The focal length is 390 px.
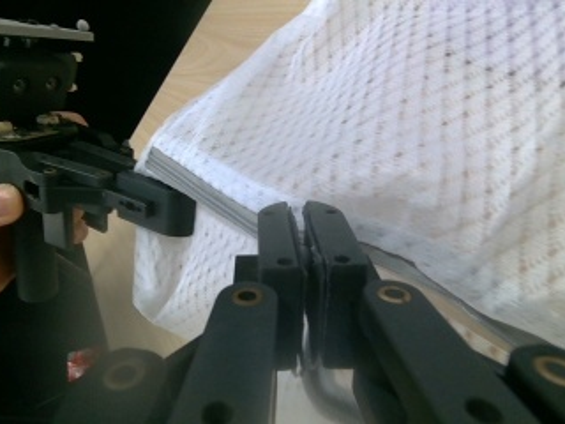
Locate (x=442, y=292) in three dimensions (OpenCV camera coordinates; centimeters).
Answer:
(4.1, 2.1, 10.0)

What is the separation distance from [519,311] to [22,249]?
0.672 ft

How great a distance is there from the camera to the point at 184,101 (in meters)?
0.38

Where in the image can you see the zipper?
(242, 216)

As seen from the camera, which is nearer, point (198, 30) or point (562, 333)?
point (562, 333)

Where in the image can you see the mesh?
(463, 133)

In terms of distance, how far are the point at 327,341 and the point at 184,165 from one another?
9.1 cm

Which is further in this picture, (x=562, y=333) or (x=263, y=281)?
(x=562, y=333)

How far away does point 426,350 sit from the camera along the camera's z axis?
54 millimetres

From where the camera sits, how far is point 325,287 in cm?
7.4

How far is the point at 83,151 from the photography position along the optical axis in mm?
162

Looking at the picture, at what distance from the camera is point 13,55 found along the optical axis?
0.15 meters

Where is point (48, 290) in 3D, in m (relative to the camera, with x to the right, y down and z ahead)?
(-0.125, 0.042, 0.198)

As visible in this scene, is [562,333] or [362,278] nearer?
[362,278]

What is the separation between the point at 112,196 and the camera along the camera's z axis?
14.3cm

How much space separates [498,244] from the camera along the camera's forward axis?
0.374 feet

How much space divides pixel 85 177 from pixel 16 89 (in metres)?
0.05

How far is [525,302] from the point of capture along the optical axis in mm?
98

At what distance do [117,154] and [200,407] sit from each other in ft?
0.47
